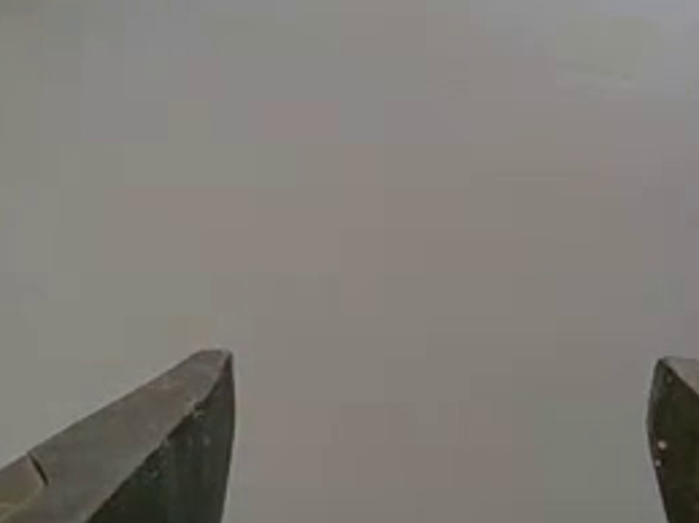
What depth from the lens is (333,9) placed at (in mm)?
274

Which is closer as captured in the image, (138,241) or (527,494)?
(527,494)

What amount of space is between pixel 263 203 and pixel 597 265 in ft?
0.307

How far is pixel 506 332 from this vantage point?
0.229 metres

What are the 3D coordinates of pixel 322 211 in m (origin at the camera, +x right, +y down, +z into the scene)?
(-0.008, -0.014, 0.245)

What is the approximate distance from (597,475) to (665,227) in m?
0.072

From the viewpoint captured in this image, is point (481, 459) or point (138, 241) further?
point (138, 241)

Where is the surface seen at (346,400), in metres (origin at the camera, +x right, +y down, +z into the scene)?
(-0.001, 0.035, 0.223)

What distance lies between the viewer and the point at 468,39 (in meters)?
0.269

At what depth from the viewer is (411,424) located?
0.220m

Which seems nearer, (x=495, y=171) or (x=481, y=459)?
(x=481, y=459)

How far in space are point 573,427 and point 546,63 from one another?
0.111 m

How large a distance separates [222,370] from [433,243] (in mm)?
143

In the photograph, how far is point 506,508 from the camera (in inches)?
8.30

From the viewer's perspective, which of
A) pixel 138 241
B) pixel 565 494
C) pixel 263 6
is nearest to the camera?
pixel 565 494

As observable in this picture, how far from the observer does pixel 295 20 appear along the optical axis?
0.273 metres

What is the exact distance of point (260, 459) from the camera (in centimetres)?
21.7

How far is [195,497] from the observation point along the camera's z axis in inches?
3.60

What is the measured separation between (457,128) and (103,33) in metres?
0.115

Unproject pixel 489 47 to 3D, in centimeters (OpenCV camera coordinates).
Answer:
(4.3, -6.6, 26.7)

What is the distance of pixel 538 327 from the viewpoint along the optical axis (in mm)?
230

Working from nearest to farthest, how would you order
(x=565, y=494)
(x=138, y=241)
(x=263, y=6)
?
1. (x=565, y=494)
2. (x=138, y=241)
3. (x=263, y=6)
